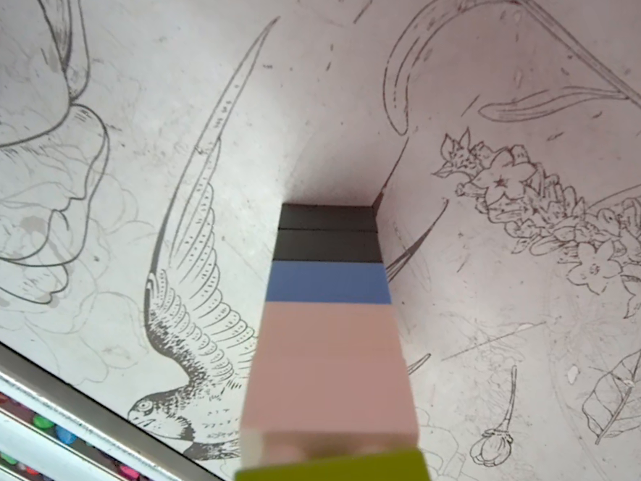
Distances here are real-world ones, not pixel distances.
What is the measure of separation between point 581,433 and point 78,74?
238 millimetres

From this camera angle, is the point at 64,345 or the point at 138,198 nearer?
the point at 138,198

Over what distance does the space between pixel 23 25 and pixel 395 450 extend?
0.150 metres

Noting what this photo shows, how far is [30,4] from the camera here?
0.145m

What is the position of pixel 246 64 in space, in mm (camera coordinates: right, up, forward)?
(-22, 49, 151)

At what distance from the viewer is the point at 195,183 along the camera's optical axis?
0.167 m

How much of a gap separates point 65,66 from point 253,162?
2.41 inches

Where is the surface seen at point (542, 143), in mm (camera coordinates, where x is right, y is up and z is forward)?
(74, 30, 160)

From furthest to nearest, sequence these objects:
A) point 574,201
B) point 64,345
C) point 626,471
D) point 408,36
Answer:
point 626,471, point 64,345, point 574,201, point 408,36

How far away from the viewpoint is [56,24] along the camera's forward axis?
0.147 metres

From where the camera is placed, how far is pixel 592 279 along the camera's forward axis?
0.595ft

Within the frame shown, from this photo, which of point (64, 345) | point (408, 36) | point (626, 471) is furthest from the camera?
point (626, 471)

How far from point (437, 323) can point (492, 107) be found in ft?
0.257

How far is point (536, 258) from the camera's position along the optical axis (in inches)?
6.99

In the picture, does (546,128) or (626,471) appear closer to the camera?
(546,128)

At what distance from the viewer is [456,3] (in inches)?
5.64

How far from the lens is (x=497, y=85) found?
0.499 feet

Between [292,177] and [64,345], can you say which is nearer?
[292,177]

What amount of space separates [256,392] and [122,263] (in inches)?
4.47

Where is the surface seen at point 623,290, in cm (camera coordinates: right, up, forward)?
(11.7, -1.8, 18.3)

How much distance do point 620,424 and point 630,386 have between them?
21 millimetres

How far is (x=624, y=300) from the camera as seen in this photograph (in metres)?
0.185

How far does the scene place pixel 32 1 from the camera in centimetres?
14.4
